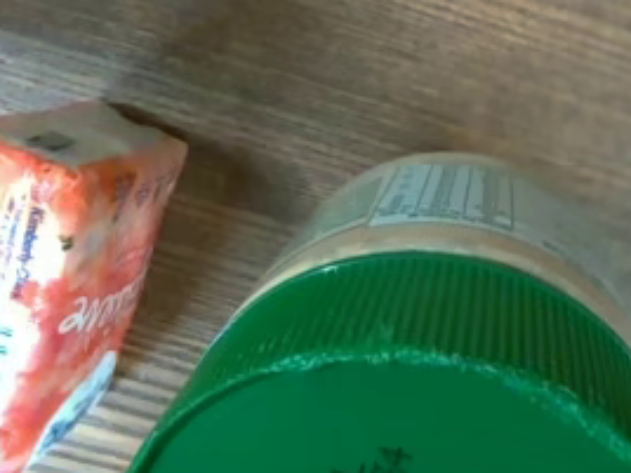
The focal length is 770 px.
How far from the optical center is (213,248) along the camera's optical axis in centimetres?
19.0

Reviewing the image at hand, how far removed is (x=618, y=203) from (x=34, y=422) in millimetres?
133

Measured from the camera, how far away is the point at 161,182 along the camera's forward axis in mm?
167

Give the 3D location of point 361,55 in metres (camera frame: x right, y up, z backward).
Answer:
(0.011, 0.041, -0.172)

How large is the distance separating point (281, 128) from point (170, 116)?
2.6 cm

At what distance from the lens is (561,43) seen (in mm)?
164

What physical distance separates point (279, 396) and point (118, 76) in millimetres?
127

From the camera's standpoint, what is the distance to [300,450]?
0.246 ft

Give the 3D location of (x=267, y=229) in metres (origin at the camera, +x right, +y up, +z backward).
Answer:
(-0.011, 0.002, -0.186)

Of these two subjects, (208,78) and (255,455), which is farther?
(208,78)

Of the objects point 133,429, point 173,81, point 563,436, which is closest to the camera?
point 563,436

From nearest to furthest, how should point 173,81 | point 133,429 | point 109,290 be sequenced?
point 109,290
point 173,81
point 133,429

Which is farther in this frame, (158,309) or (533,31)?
(158,309)

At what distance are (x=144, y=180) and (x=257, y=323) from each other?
0.258ft

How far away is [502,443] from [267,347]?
0.082 feet

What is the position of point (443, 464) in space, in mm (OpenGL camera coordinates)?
(12, -22, -72)

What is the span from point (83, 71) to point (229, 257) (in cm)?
5.4

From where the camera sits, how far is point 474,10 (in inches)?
6.52

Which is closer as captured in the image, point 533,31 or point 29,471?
point 533,31

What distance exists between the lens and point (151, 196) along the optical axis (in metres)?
0.163

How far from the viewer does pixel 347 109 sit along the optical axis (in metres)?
0.176

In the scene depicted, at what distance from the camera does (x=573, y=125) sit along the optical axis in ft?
0.551

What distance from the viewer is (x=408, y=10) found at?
0.168 m
